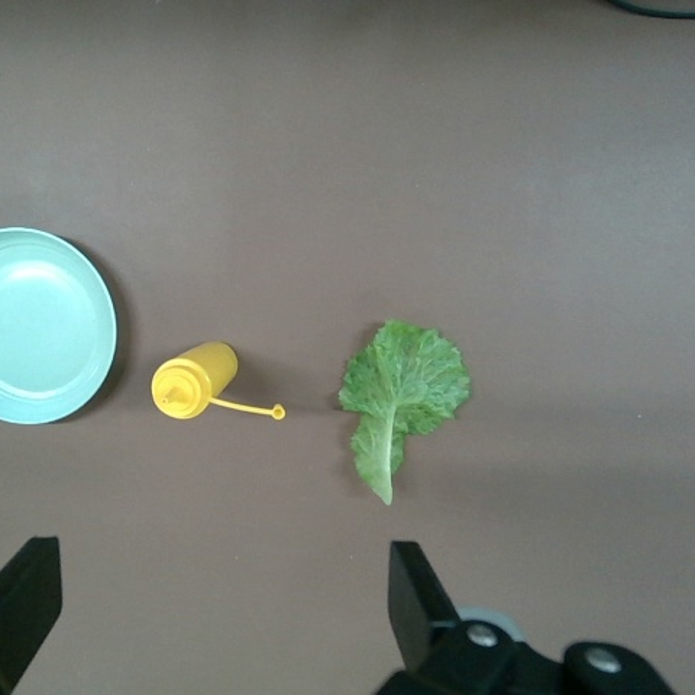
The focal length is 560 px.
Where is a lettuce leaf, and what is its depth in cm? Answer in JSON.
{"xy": [406, 382], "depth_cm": 53.7}
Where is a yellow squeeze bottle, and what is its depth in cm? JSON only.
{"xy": [191, 380], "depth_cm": 42.2}
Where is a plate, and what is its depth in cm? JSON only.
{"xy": [20, 304], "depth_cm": 57.8}
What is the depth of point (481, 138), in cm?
52.0
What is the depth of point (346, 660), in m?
0.602
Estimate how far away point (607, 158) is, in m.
0.512
